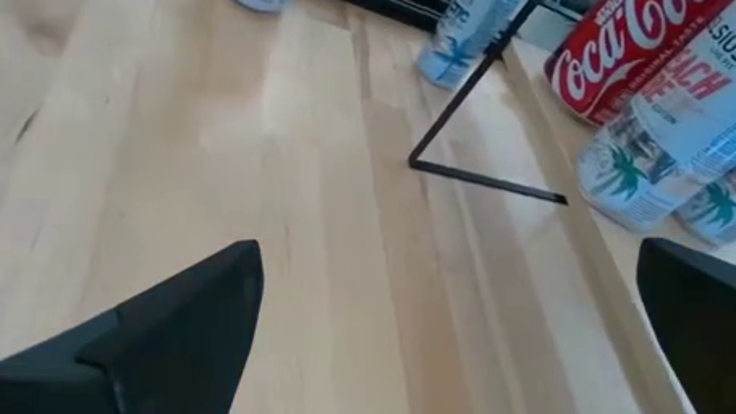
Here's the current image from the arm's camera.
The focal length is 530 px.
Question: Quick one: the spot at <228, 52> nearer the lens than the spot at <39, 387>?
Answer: No.

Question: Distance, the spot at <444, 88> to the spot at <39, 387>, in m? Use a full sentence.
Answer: In the real scene, the spot at <444, 88> and the spot at <39, 387> are separated by 0.552 m, point to point.

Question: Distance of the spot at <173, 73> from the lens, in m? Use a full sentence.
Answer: The spot at <173, 73> sits 0.404 m from the camera.

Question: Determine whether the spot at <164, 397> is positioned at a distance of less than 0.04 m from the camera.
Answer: No.

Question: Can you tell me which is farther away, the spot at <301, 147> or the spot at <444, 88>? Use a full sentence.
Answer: Of the spot at <301, 147> and the spot at <444, 88>, the more distant from the viewpoint is the spot at <444, 88>.

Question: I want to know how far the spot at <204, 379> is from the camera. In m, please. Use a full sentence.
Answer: The photo places the spot at <204, 379> at a depth of 0.085 m.

